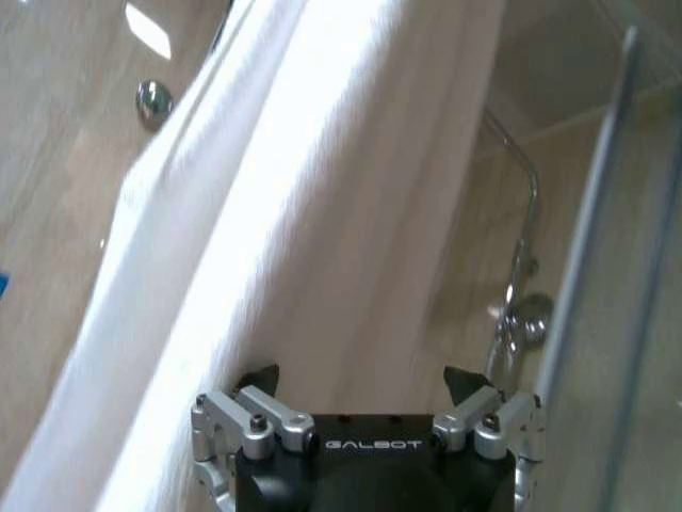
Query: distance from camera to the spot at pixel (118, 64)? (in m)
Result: 0.846 m.
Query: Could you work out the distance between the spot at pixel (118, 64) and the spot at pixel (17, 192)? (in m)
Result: 0.310 m.
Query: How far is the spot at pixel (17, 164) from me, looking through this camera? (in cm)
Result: 76.1 cm.
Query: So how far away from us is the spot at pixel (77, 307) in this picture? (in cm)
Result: 78.3 cm.
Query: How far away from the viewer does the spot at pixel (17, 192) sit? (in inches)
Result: 29.9 in.
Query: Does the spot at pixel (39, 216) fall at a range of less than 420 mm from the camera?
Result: No.
